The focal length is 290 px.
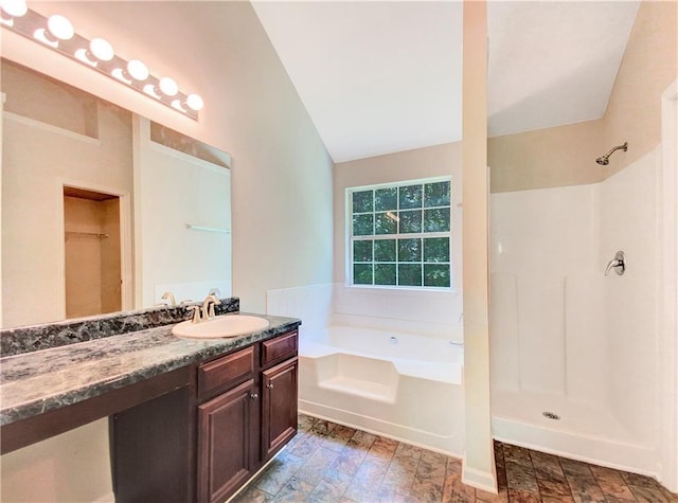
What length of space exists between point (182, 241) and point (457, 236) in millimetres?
2536

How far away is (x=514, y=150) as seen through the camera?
2484 mm

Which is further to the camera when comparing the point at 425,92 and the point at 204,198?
the point at 425,92

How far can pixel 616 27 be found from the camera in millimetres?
1795

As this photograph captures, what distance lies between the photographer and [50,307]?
3.97ft

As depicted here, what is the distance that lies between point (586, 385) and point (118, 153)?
11.5 feet

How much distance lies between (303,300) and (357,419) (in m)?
1.26

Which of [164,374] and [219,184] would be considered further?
[219,184]

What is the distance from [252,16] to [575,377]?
3.87m

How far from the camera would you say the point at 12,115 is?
1138 millimetres

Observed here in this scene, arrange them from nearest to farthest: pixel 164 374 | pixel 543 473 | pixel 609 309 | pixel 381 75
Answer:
pixel 164 374, pixel 543 473, pixel 609 309, pixel 381 75

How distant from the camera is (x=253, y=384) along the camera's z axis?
1.51 metres

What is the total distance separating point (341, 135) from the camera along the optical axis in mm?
3275

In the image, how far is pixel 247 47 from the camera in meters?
2.31

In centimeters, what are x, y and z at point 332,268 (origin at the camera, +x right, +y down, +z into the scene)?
(-9, 21, 364)

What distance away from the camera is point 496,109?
235 centimetres

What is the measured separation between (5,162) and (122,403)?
1021mm

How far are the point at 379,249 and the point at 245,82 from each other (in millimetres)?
2198

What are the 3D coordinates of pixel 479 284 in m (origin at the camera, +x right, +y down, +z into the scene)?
(0.77, 0.18, 1.59)

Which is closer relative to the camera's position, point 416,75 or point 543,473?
point 543,473

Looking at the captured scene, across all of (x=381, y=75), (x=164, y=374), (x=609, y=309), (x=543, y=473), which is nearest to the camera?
(x=164, y=374)

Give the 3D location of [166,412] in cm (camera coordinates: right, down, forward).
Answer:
(-74, 69, 124)

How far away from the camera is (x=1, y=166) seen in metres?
1.10
